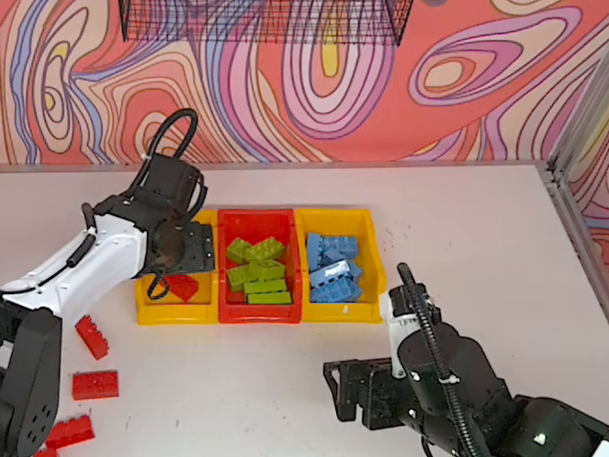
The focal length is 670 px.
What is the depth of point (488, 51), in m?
1.124
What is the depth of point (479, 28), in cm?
108.1
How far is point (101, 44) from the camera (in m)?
1.104
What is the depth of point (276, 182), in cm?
127.8
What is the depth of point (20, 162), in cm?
128.3
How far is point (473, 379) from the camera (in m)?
0.564
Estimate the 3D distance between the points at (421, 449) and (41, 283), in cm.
41.0
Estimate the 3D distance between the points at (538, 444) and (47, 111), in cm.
94.4
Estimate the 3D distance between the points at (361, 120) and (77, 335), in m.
0.633
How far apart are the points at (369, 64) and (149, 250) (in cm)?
60.9
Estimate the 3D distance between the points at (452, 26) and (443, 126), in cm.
21.3
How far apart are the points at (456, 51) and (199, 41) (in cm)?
42.3
